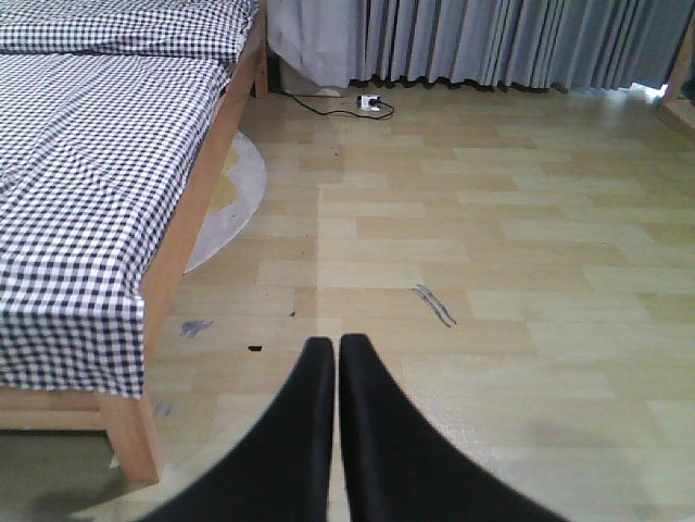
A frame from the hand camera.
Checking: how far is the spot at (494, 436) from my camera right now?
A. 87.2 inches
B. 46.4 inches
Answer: B. 46.4 inches
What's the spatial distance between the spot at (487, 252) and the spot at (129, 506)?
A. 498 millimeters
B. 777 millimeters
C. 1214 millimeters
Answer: C. 1214 millimeters
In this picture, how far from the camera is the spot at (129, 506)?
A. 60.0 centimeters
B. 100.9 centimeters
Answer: B. 100.9 centimeters
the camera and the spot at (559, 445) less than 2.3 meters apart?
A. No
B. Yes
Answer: B. Yes
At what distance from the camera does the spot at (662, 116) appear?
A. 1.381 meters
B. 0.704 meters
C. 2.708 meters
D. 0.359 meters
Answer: C. 2.708 meters
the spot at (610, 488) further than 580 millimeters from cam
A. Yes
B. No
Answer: A. Yes
